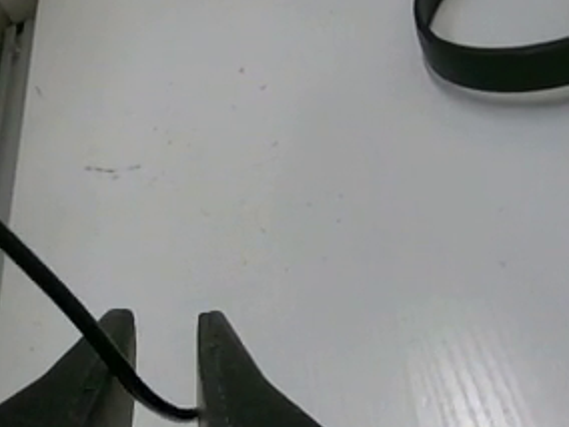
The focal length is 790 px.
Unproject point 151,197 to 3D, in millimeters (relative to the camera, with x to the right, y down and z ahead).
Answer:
(-77, -9, 447)

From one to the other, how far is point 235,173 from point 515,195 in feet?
0.486

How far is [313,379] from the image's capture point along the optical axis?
34.3cm

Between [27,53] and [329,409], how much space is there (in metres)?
0.425

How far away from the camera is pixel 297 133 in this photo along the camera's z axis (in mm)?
444

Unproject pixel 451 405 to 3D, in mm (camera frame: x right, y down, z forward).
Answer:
(65, 76, 318)

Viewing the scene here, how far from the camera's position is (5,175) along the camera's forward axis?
0.517m

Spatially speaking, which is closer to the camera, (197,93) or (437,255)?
(437,255)

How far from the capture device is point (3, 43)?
0.638 meters

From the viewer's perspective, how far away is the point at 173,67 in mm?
521

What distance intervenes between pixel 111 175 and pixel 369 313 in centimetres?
19.4

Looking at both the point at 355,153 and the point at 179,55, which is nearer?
the point at 355,153

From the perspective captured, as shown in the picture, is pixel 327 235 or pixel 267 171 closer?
pixel 327 235

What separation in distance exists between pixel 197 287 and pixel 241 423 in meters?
0.308

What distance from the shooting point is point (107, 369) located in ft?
0.354

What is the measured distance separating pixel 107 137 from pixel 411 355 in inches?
9.98

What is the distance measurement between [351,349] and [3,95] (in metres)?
0.375

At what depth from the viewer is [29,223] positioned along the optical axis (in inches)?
18.36

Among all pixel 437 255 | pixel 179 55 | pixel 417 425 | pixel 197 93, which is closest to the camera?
pixel 417 425

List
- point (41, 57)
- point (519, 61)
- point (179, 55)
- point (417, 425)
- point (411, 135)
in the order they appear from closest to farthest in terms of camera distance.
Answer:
point (417, 425)
point (519, 61)
point (411, 135)
point (179, 55)
point (41, 57)

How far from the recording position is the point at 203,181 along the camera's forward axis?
442mm

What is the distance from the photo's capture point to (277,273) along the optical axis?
385 mm

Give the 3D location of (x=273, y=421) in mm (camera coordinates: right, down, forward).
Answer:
(-1, 24, 91)
